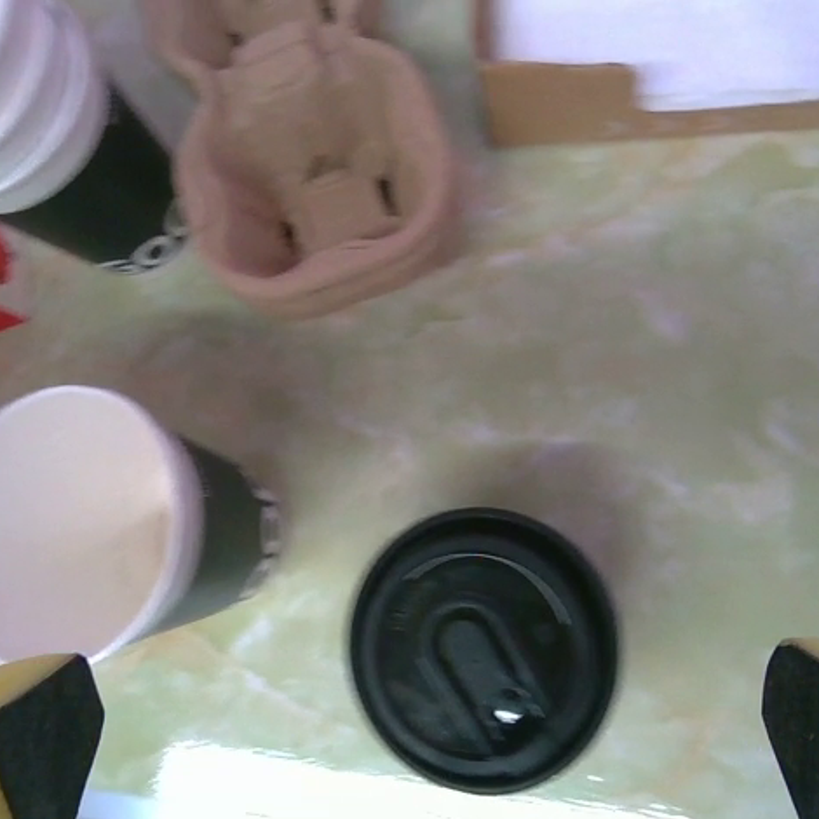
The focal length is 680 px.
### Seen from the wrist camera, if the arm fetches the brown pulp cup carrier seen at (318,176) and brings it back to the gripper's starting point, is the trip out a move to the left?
yes

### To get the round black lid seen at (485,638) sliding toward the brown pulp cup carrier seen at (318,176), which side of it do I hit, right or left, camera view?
right

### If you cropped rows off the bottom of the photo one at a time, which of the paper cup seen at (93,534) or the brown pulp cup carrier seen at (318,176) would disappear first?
the paper cup

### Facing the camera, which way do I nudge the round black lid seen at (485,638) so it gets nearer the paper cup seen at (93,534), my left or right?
right

